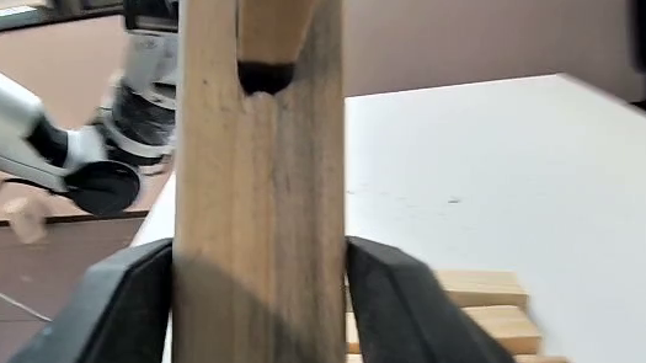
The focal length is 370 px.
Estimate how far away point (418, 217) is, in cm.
45.8
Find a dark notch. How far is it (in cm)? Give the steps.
Location: (265, 75)
Edges: (239, 77), (292, 80)
Size in the image = √((292 - 239)² + (80 - 77)²) = 53 px
Real size ≈ 1.3 cm
Distance = focal length × real size / size in the image = 370 × 1.3 / 53 = 9.1 cm
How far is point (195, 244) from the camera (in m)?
0.09
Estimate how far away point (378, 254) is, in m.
0.08
